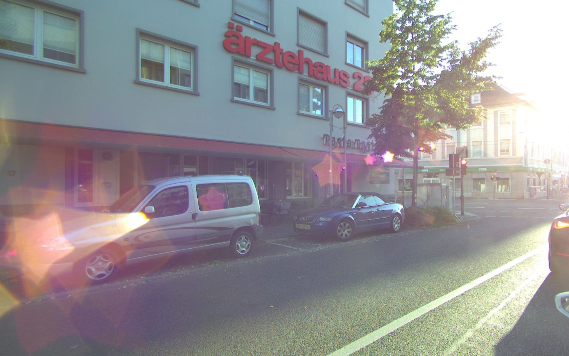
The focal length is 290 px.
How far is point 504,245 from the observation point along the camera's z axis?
726cm

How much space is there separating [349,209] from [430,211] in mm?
5094

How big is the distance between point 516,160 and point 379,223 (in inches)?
1436

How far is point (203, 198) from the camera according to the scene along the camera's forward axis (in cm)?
717

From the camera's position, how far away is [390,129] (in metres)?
13.2

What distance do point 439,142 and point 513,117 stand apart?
8.42 meters

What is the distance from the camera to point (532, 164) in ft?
128

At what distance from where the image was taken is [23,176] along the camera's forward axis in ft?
24.8

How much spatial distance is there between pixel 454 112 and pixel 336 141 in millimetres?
5485

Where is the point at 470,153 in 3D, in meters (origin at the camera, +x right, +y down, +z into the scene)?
(23.92, -3.33, 38.04)

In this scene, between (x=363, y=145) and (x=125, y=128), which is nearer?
(x=125, y=128)

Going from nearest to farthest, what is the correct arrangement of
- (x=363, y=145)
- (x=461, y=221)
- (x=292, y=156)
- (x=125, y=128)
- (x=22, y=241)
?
(x=22, y=241)
(x=125, y=128)
(x=292, y=156)
(x=461, y=221)
(x=363, y=145)

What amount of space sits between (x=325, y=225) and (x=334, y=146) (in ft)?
24.0

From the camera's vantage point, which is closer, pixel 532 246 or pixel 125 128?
pixel 532 246

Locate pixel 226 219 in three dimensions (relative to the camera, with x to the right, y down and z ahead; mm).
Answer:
(-1266, 783, 6131)

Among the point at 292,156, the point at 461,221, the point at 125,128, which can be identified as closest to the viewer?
the point at 125,128

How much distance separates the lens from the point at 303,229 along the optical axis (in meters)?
8.34

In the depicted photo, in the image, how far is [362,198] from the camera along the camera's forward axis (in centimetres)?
951

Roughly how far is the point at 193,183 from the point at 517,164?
41.9m

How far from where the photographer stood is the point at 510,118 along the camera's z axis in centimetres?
3595

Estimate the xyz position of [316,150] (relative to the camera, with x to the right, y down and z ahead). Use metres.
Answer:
(1.42, -1.32, 13.71)

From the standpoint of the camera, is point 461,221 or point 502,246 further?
point 461,221

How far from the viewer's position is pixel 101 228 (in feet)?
15.3
